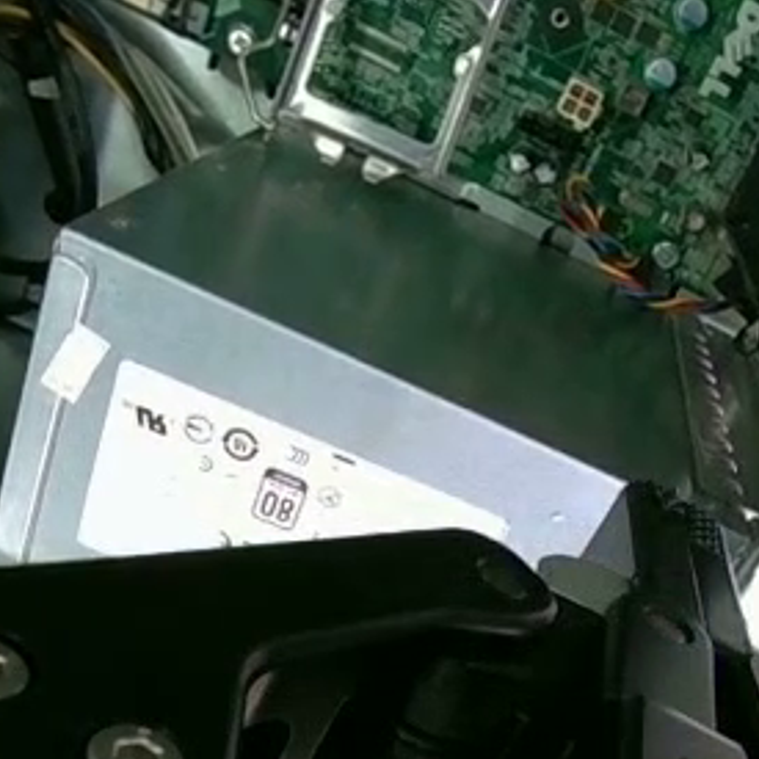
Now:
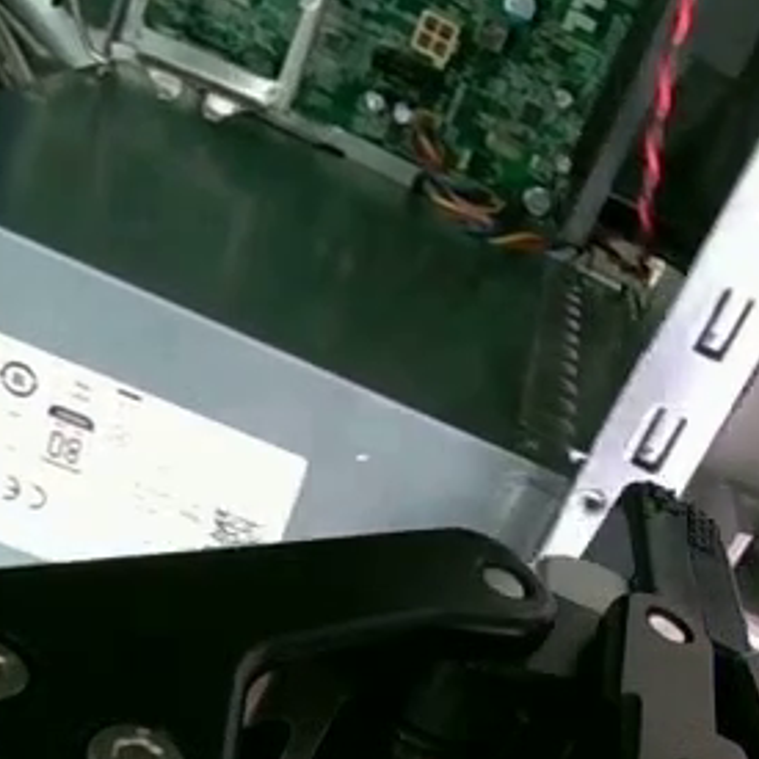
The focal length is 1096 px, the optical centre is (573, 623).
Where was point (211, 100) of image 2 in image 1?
[370, 164]
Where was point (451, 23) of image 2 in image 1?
[595, 89]
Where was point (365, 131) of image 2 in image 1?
[503, 188]
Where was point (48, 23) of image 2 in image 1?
[202, 85]
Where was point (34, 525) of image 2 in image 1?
hidden
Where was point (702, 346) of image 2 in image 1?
out of view
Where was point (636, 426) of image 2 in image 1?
out of view
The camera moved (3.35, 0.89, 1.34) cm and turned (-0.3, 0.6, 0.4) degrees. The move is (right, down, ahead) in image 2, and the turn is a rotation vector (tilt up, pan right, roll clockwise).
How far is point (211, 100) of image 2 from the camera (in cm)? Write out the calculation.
Match in image 1: (370, 164)
Lens distortion: small
Corrected for the turn = (370, 164) rotated by (0.3, -0.6, -0.4) degrees = (354, 158)
Shift in x = 354 - 211 = 143 px
Pixels from centre = 354 - 573 = -219 px
Depth = (focal length * move right - pixels from centre * move ahead) / shift = (1096 * 3.35 - (-219) * 1.34) / 143 = (3671.6 - (-293.46)) / 143 = 3965.06 / 143 = 27.7 cm
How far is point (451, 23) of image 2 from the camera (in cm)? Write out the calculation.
Match in image 1: (595, 89)
Lens distortion: small
Corrected for the turn = (595, 89) rotated by (0.3, -0.6, -0.4) degrees = (580, 82)
Shift in x = 580 - 451 = 129 px
Pixels from centre = 580 - 573 = 7 px
Depth = (focal length * move right - pixels from centre * move ahead) / shift = (1096 * 3.35 - 7 * 1.34) / 129 = (3671.6 - 9.38) / 129 = 3662.22 / 129 = 28.4 cm
